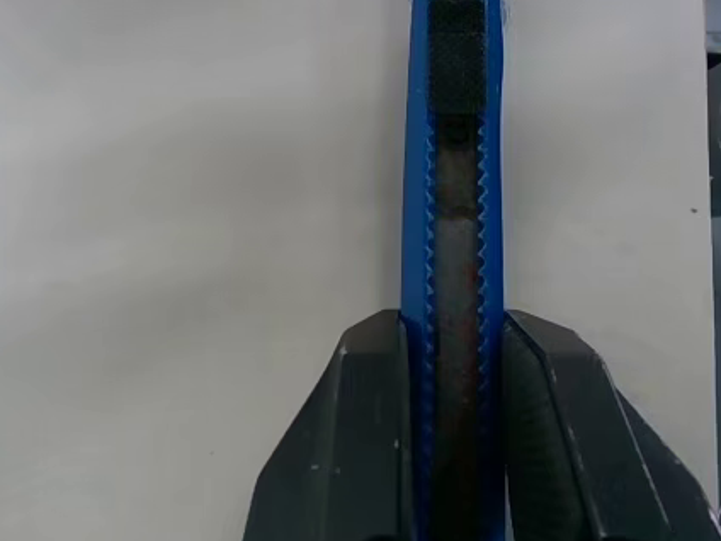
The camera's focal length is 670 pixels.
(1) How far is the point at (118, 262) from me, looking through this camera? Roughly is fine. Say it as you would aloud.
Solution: eleven centimetres
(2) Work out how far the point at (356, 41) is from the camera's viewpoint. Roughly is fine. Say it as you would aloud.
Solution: twelve centimetres
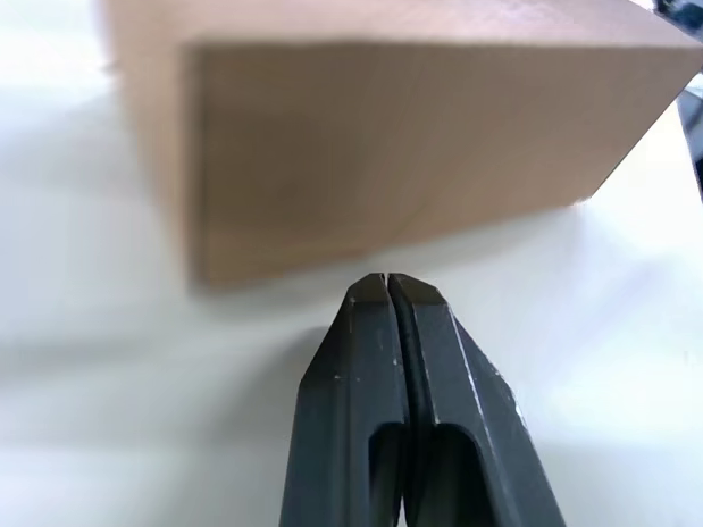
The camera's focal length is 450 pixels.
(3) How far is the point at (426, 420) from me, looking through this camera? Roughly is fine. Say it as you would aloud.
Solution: six centimetres
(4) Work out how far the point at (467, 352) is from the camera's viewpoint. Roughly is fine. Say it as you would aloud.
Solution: seven centimetres
